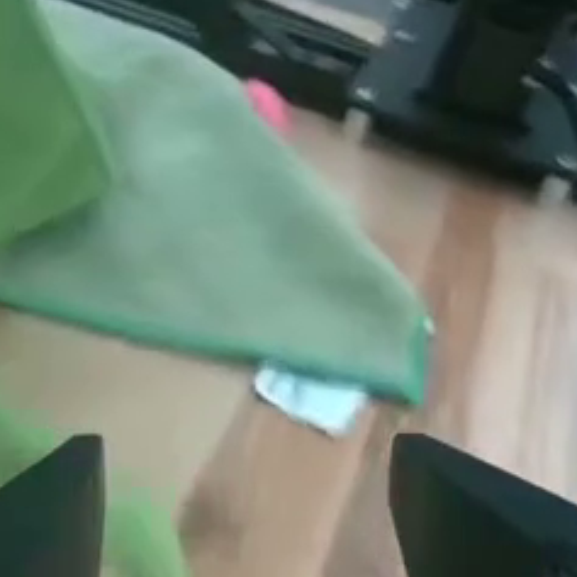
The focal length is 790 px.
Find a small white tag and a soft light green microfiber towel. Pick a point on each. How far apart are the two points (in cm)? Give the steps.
Small white tag: at (320, 402), depth ≈ 27.1 cm
Soft light green microfiber towel: at (215, 261), depth ≈ 30.4 cm
Gap in the image plane ≈ 6.1 cm
Depth gap = 30.4 - 27.1 = 3.3 cm
Straight-line distance = sqrt(gap in the image plane^2 + depth gap^2) = sqrt(6.1^2 + 3.3^2) = 6.9 cm
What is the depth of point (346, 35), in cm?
49.1
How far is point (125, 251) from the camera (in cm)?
30.4
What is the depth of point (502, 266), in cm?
35.6
